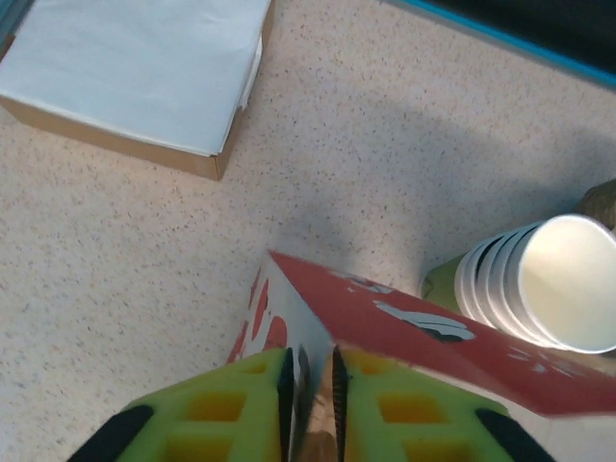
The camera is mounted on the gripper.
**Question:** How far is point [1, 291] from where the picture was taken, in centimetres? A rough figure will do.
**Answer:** The depth is 34 centimetres.

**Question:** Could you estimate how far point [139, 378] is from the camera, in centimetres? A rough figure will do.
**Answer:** 34 centimetres or so.

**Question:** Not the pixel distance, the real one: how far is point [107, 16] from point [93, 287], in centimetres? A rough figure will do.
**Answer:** It's about 25 centimetres.

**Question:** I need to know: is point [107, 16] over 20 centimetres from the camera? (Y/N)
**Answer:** Y

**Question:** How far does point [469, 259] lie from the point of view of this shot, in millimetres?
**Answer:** Approximately 297 millimetres.

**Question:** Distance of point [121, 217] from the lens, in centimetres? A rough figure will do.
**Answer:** Close to 37 centimetres.

